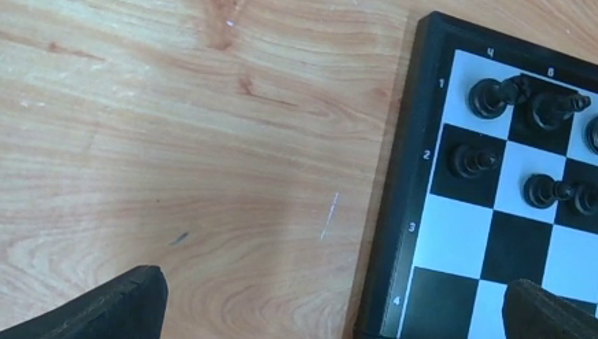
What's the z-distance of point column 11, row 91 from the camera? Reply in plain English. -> Relative to the camera, point column 11, row 91 sits at a depth of 9.3 inches.
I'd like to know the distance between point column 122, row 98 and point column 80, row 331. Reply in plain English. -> The Euclidean distance from point column 122, row 98 to point column 80, row 331 measures 6.1 inches.
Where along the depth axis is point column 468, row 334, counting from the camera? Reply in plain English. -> The range from the camera to point column 468, row 334 is 9.9 inches.
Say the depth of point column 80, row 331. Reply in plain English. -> The z-distance from the camera to point column 80, row 331 is 4.0 inches.
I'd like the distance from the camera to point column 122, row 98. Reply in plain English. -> Looking through the camera, point column 122, row 98 is about 9.6 inches away.
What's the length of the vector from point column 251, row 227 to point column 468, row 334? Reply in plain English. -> The distance of point column 251, row 227 from point column 468, row 334 is about 4.1 inches.
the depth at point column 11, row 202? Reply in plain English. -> The range from the camera to point column 11, row 202 is 9.2 inches.
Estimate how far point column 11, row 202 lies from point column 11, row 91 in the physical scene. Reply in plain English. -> The 3D distance between point column 11, row 91 and point column 11, row 202 comes to 1.7 inches.
